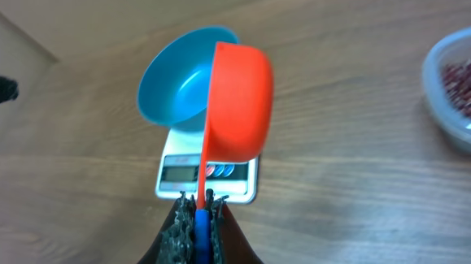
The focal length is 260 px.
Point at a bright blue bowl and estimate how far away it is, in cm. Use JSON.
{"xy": [173, 88], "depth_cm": 44.2}
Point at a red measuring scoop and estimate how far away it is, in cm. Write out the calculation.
Location: (242, 80)
Endpoints: (205, 124), (266, 132)
Apparent size = √((266 - 205)² + (132 - 124)²) = 62 px
True size ≈ 2.8 cm
Distance = focal length · true size / apparent size = 260 · 2.8 / 62 = 11.7 cm
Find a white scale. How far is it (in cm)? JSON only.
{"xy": [231, 177], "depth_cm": 34.1}
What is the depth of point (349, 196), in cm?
28.0
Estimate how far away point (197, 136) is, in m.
0.391
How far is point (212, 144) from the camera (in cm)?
11.5
